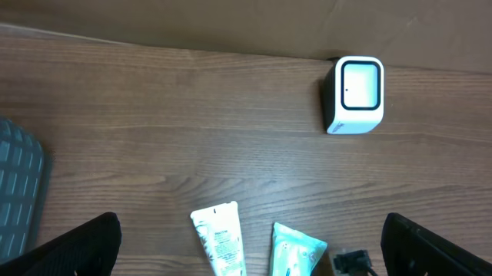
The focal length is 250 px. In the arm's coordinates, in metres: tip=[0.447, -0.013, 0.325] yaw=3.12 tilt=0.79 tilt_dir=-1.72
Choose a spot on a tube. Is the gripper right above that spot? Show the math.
Tube: pixel (216, 219)
Where the gripper would land: (220, 223)
Error right in the image ≈ -0.006 m
Error up in the image ≈ 0.006 m
Image right, in the arm's axes = (cos(yaw), sin(yaw)) = (cos(3.12), sin(3.12)) = (-1.000, 0.022)
Image up, in the arm's axes = (-sin(yaw), cos(yaw)) = (-0.022, -1.000)
Move = error right * image right + error up * image up = -0.006 * (-1.000, 0.022) + 0.006 * (-0.022, -1.000) = (0.006, -0.006) m
Target = tip + move = (0.447, -0.013) + (0.006, -0.006) = (0.453, -0.019) m
Length of the move = sqrt(0.006^2 + (-0.006)^2) = 0.008 m
Lined up (within 0.02 m)? 0.008 < 0.02, so yes
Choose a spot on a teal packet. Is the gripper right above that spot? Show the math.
Teal packet: pixel (297, 250)
Where the gripper would land: (220, 223)
Error right in the image ≈ 0.122 m
Error up in the image ≈ -0.038 m
Image right, in the arm's axes = (cos(yaw), sin(yaw)) = (cos(3.12), sin(3.12)) = (-1.000, 0.022)
Image up, in the arm's axes = (-sin(yaw), cos(yaw)) = (-0.022, -1.000)
Move = error right * image right + error up * image up = 0.122 * (-1.000, 0.022) + (-0.038) * (-0.022, -1.000) = (-0.121, 0.041) m
Target = tip + move = (0.447, -0.013) + (-0.121, 0.041) = (0.326, 0.028) m
Length of the move = sqrt((-0.121)^2 + 0.041^2) = 0.128 m
Lined up (within 0.02 m)? 0.128 >= 0.02, so no
